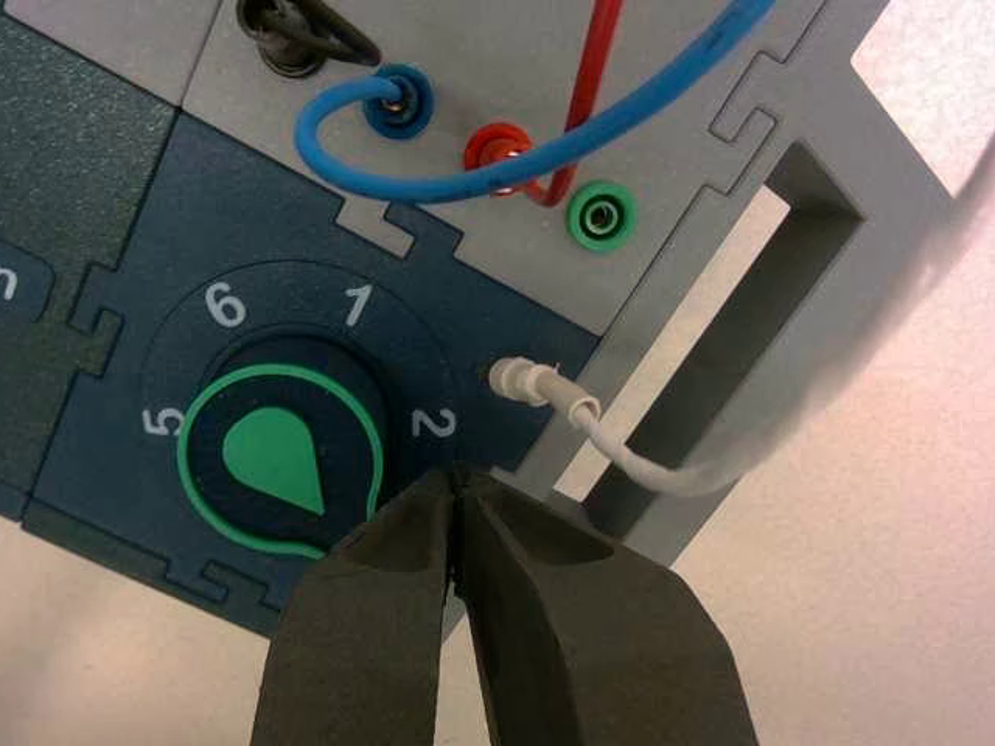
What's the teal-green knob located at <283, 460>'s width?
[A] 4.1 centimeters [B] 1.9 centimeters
A
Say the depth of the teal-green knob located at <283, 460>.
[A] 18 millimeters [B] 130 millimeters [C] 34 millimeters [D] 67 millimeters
B
